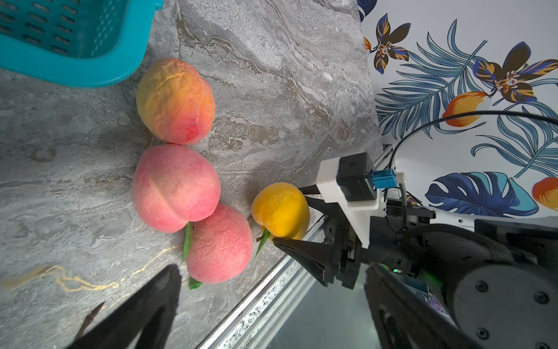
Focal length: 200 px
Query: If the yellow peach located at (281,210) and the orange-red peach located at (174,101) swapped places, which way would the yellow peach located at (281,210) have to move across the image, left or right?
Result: left
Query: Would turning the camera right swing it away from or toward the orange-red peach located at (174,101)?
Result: away from
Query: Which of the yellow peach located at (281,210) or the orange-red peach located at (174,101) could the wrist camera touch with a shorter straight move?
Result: the orange-red peach
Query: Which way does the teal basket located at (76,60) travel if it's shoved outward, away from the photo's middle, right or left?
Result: left
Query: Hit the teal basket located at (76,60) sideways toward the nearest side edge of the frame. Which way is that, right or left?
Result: left
